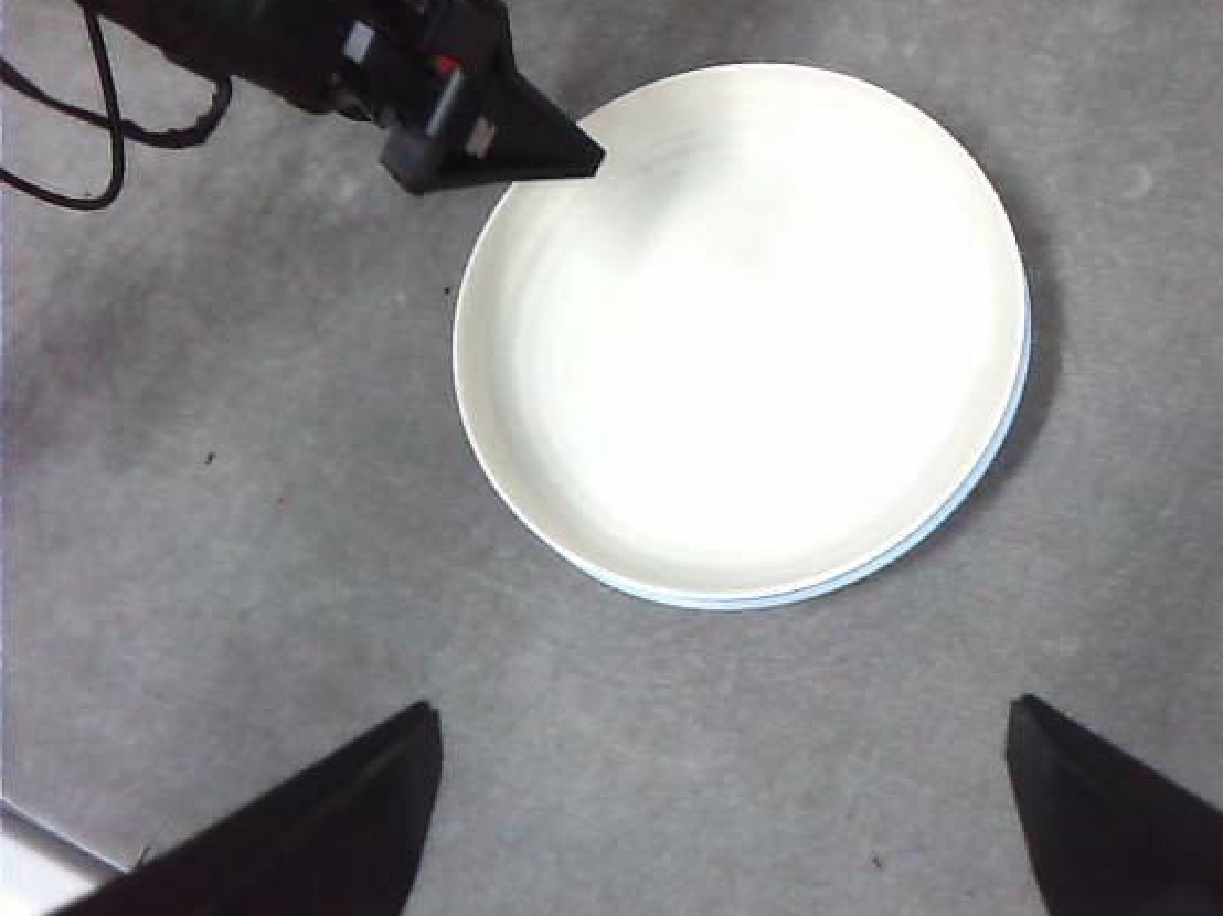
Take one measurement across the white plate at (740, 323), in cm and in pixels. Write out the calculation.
Physical size ≈ 20.4 cm
Edge pixels: (537, 532), (955, 139)
Size in pixels = √((955 − 537)² + (532 − 139)²) = 574 px
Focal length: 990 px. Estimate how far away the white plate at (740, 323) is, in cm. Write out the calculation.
Depth = focal length × physical size ÷ size in pixels = 990 × 20.4 ÷ 574 = 35.2 cm
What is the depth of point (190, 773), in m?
0.375
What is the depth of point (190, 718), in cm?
38.3
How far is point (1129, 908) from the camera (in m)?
0.093
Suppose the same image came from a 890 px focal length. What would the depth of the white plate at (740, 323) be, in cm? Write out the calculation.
Depth = focal length × physical size ÷ size in pixels = 890 × 20.4 ÷ 574 = 31.6 cm
